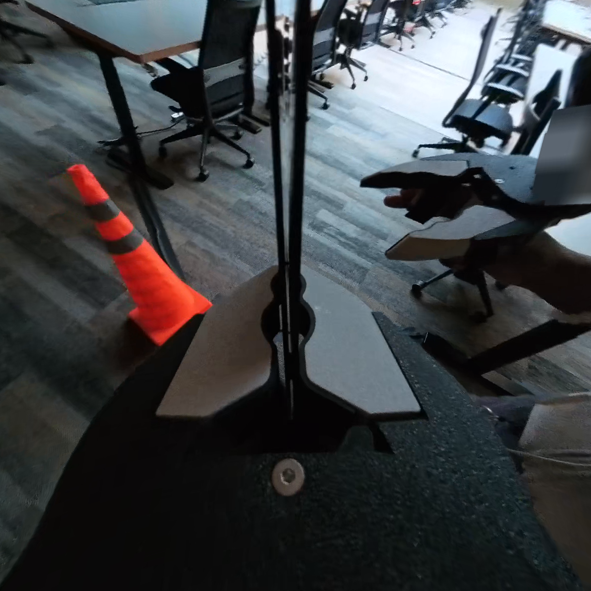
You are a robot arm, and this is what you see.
Query: From this vantage point, how far off is point [404, 364] in m? Just the number.
Result: 0.08
Query: Point [198, 285] is how far from the camera in m? Just the number.
Result: 1.48
Query: How much depth separates point [116, 100] from point [89, 66] in m? Just the number.
Result: 1.01
Query: Could you check if point [278, 220] is closer to the camera than 0.067 m?
Result: nope
Query: the depth at point [189, 360] in m? Just the number.
Result: 0.08
Query: I need the actual distance from point [116, 100] to point [278, 220], not the on-screen one. Use m. Just the number.
Result: 2.05
Query: depth from camera for point [126, 113]
Use m. Just the number.
Result: 1.56
